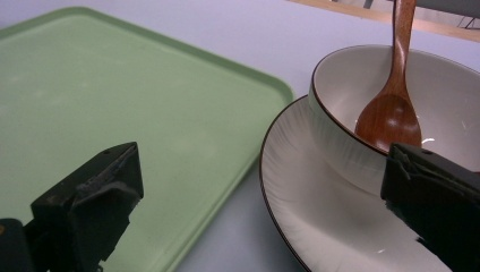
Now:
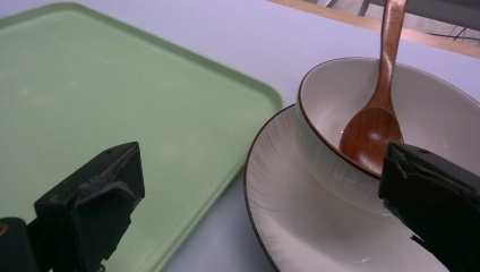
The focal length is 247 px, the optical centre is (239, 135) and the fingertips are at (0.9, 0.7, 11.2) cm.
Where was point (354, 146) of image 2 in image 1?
[369, 134]
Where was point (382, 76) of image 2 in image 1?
[396, 63]
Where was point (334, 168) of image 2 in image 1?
[351, 155]
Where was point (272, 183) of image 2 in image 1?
[287, 173]
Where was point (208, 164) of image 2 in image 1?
[222, 158]
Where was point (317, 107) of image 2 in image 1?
[331, 95]
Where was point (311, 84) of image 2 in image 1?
[324, 72]
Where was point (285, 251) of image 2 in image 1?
[304, 239]
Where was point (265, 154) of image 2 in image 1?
[278, 146]
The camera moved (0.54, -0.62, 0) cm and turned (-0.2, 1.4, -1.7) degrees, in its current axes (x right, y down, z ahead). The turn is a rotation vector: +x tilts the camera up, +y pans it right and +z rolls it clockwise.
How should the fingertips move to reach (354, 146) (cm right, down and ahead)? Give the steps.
Match in image 1: (369, 134)
Lens distortion: small
Corrected for the turn = (369, 134) rotated by (0.2, -1.4, 1.7) degrees = (361, 137)
Disparity in y = 137 - 146 = -9 px, too small to triangulate
Depth ≈ 16.6 cm
Right of the camera = (x - centre x) · depth / focal length = (354 - 239) · 16.6 / 247 = 7.7 cm
Down from the camera = (y - centre y) · depth / focal length = (146 - 135) · 16.6 / 247 = 0.7 cm
From the fingertips = (right, down, depth) - fingertips = (7.7, 0.7, 16.6) - (0.9, 0.7, 11.2) = (6.8, 0.0, 5.4) cm
Is that point where the fingertips would close? no
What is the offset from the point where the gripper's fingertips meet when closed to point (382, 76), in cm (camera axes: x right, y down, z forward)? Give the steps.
Match in image 1: (396, 63)
Lens distortion: small
Corrected for the turn = (396, 63) rotated by (0.2, -1.4, 1.7) degrees = (390, 68)
Disparity in x = 390 - 382 = 8 px, too small to triangulate
Depth ≈ 17.7 cm
Right of the camera ≈ 10.4 cm
Down from the camera ≈ -4.3 cm
From the fingertips = (right, down, depth) - fingertips = (10.4, -4.3, 17.7) - (0.9, 0.7, 11.2) = (9.5, -5.0, 6.5) cm
Is that point where the fingertips would close? no
